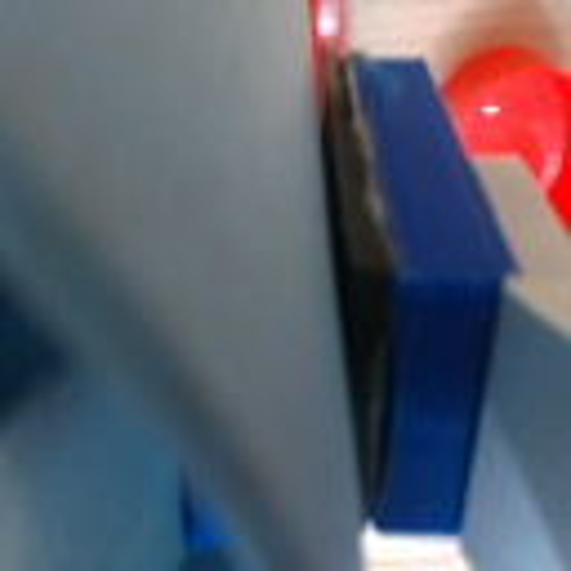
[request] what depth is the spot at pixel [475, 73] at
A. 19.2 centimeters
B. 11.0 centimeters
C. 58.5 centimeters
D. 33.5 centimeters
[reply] D
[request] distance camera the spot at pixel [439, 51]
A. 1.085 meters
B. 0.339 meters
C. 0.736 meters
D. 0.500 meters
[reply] B
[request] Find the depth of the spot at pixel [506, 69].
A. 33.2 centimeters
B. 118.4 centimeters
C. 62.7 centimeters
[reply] A
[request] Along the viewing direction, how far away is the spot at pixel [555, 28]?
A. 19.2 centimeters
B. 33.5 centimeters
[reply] B
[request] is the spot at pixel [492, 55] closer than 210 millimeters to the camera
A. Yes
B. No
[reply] B
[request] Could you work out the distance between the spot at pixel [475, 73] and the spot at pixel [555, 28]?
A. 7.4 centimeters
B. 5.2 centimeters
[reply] B
